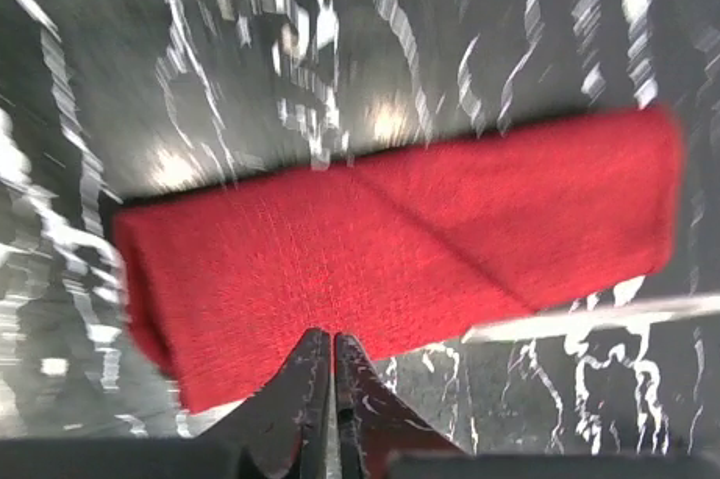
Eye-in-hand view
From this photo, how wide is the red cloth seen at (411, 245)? 8.3 cm
